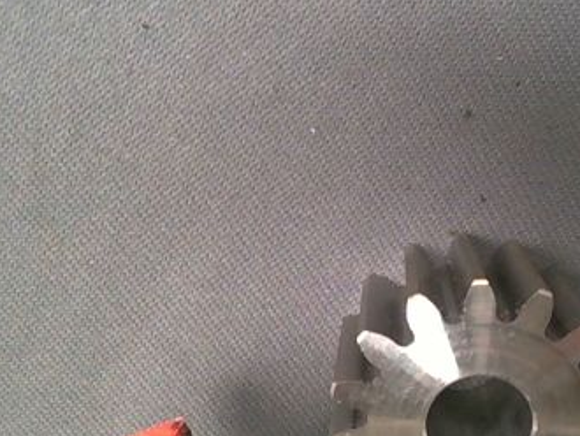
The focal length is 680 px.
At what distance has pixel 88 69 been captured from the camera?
4.32 inches

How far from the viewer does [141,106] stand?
0.110 m

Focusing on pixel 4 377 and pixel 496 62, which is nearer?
pixel 496 62

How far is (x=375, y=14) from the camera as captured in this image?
0.102 m

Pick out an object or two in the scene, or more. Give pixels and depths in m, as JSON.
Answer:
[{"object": "smaller gear", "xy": [477, 398], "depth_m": 0.107}]

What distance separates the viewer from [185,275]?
0.380 ft

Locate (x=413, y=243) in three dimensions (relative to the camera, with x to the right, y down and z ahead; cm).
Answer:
(2.0, 0.4, 10.9)

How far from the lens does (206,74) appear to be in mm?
108

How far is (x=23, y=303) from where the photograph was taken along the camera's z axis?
0.120 m

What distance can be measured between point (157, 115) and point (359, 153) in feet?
0.104

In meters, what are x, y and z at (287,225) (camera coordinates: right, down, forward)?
(0.000, 0.001, 0.112)

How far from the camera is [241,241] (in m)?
0.113

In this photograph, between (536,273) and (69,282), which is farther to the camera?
(69,282)

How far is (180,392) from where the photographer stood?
0.397ft

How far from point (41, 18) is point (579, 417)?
0.320 feet

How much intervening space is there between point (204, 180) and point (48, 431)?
5.5 centimetres
